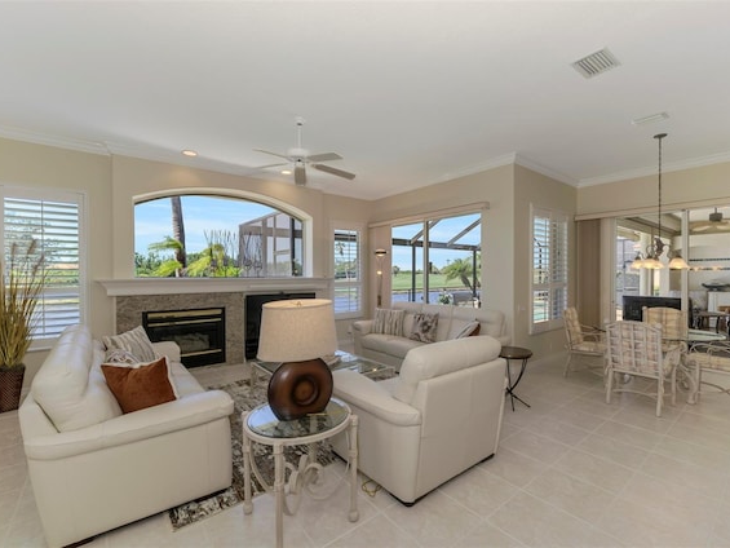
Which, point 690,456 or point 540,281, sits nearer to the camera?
point 690,456

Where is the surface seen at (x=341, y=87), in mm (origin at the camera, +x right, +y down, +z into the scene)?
(-194, -1569, 2947)

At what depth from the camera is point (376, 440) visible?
7.35 ft

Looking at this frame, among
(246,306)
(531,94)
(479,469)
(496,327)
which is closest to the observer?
(479,469)

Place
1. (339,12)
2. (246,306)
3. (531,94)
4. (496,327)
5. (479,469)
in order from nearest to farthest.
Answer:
(339,12) → (479,469) → (531,94) → (496,327) → (246,306)

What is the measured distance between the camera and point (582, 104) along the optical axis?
3.15 meters

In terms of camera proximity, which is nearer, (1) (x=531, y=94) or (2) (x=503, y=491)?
(2) (x=503, y=491)

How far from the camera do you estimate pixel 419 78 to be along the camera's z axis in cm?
278

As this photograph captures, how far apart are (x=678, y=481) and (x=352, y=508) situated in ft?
7.39

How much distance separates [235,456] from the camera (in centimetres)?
278

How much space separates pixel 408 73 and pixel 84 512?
3440 mm

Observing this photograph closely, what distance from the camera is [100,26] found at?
2272 mm

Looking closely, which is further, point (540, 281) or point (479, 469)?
point (540, 281)

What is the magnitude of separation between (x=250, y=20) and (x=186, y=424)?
2.48m

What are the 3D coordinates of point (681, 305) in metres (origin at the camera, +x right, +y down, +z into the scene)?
(4.70, 0.47, 5.05)

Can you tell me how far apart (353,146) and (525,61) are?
7.40ft

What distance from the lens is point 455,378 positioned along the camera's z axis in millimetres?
2167

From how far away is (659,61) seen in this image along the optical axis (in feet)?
8.15

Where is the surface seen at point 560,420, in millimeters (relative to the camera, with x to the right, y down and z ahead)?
(1880, 1413, 3311)

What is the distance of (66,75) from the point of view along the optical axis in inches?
113

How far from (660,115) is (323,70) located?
10.8 feet

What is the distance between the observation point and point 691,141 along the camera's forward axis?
4.01 meters

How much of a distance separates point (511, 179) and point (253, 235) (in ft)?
13.6
